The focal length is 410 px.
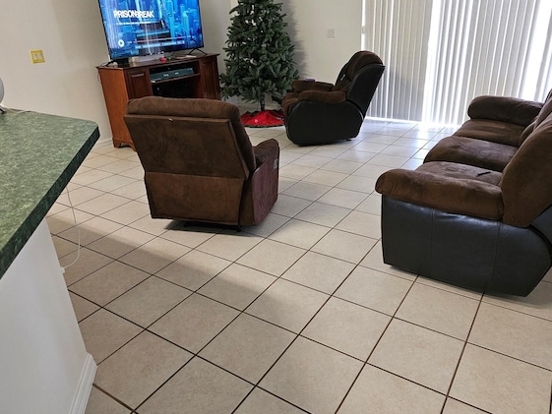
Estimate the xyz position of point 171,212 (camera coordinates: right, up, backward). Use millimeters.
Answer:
(-708, -39, -2808)

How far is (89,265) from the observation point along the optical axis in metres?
2.52

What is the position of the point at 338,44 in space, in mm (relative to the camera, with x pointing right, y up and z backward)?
(836, 2155, -5369)

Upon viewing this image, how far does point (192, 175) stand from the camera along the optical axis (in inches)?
104

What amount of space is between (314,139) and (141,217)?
2.15 metres

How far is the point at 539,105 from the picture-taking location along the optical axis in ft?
10.4

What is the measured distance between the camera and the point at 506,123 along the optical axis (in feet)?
10.9

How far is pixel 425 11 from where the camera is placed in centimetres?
459

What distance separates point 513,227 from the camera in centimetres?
180

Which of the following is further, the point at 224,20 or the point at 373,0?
the point at 224,20

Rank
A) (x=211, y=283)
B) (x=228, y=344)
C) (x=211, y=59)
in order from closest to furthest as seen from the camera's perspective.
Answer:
(x=228, y=344)
(x=211, y=283)
(x=211, y=59)

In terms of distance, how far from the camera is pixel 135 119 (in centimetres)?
245

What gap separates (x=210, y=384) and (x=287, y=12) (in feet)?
17.3

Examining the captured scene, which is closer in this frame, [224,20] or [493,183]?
[493,183]

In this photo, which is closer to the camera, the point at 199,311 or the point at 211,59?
the point at 199,311

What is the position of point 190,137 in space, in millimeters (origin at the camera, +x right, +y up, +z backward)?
(-504, 413, -2422)

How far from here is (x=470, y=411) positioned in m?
1.47

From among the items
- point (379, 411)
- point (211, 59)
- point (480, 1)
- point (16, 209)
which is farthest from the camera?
point (211, 59)

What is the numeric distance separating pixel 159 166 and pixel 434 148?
1.86m

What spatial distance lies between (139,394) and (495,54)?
4.64m

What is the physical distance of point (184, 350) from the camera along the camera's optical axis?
182cm

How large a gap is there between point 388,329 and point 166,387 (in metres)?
0.98

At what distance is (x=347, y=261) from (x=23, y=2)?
394 centimetres
